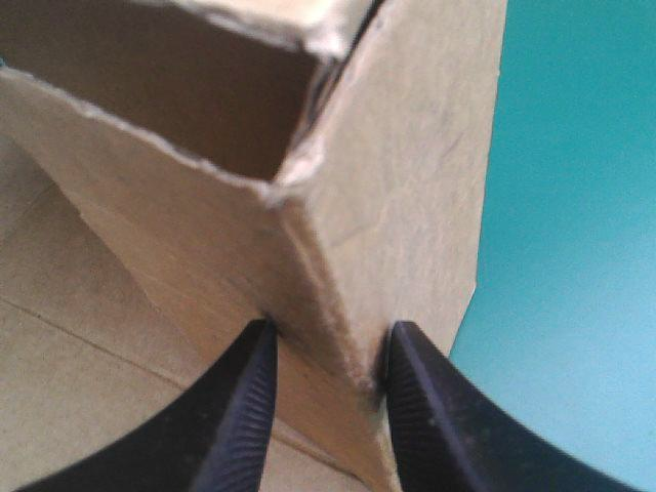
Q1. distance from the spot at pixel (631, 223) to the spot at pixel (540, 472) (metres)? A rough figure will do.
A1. 0.24

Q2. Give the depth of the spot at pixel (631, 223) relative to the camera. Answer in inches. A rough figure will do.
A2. 10

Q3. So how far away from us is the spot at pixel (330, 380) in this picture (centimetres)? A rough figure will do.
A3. 13

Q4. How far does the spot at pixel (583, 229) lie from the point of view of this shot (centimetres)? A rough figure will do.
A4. 26

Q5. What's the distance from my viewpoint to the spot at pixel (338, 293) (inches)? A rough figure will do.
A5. 4

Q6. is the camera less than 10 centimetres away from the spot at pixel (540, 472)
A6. yes

